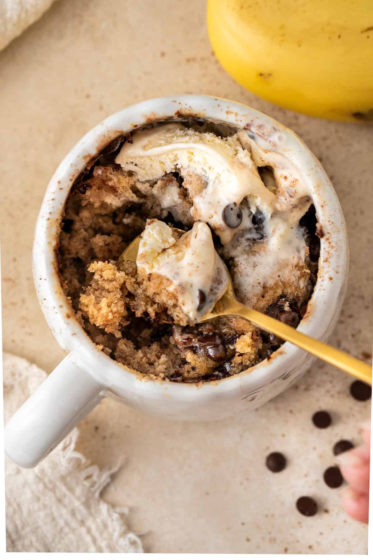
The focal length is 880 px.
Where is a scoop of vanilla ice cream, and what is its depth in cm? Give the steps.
Location: (231, 200)
Opposite edges: (154, 128), (303, 268)
Size in the image = √((303 − 154)² + (268 − 128)²) = 204 px
Actual size ≈ 6.3 cm
Depth = focal length × actual size / size in the image = 880 × 6.3 / 204 = 27.2 cm
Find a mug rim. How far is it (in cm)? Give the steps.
Location: (265, 139)
Opposite edges: (37, 289), (341, 209)
Size in the image = √((341 − 37)² + (289 − 209)²) = 314 px
Actual size ≈ 9.5 cm
Depth = focal length × actual size / size in the image = 880 × 9.5 / 314 = 26.6 cm
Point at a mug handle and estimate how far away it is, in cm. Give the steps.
Location: (51, 413)
Opposite edges: (11, 459), (86, 370)
Size in the image = √((86 − 11)² + (459 − 370)²) = 116 px
Actual size ≈ 3.4 cm
Depth = focal length × actual size / size in the image = 880 × 3.4 / 116 = 25.8 cm
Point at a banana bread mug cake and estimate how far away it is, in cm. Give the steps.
Location: (180, 268)
Opposite edges: (26, 464), (283, 128)
Size in the image = √((283 − 26)² + (464 − 128)²) = 423 px
Actual size ≈ 13.0 cm
Depth = focal length × actual size / size in the image = 880 × 13.0 / 423 = 27.0 cm
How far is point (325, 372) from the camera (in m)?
0.326
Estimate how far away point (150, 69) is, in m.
0.336
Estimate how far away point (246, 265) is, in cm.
27.3
